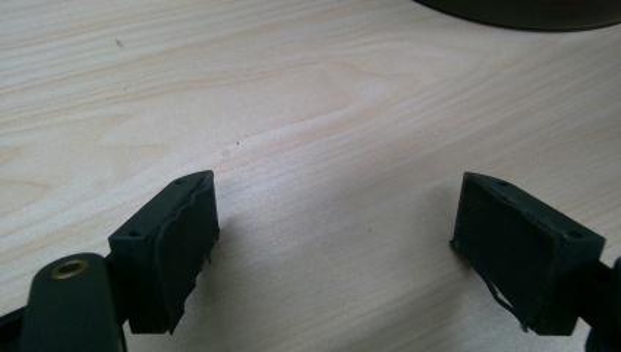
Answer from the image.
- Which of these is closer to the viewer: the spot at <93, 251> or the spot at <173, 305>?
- The spot at <173, 305>
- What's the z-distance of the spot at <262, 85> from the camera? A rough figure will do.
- 135 mm
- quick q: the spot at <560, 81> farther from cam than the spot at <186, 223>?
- Yes
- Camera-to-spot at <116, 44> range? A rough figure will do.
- 146 mm
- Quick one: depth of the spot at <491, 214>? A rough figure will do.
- 78 mm
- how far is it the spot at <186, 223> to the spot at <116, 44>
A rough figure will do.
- 122 mm
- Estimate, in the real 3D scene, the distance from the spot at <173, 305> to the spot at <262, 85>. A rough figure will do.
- 96 mm
